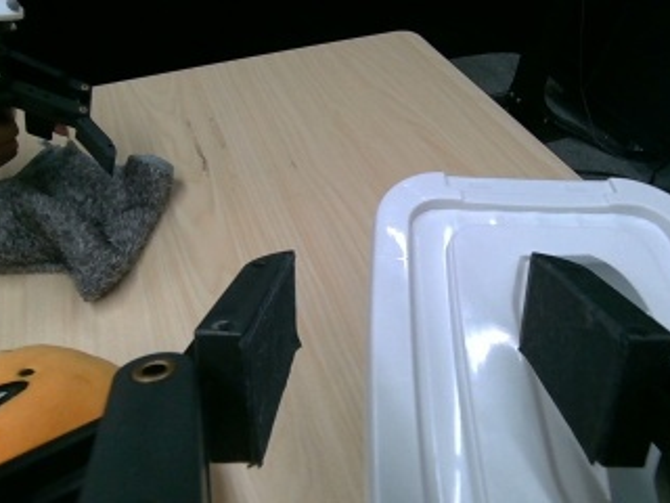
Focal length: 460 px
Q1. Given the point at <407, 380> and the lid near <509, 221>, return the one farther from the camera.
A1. My answer is the lid near <509, 221>.

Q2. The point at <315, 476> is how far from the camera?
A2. That's 27.1 centimeters.

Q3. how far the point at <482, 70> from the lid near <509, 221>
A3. Best guess: 178.5 centimeters.

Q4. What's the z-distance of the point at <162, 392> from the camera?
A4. The point at <162, 392> sits about 6.2 centimeters away.

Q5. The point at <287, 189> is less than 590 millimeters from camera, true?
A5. yes

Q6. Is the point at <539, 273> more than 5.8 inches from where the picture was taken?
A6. no

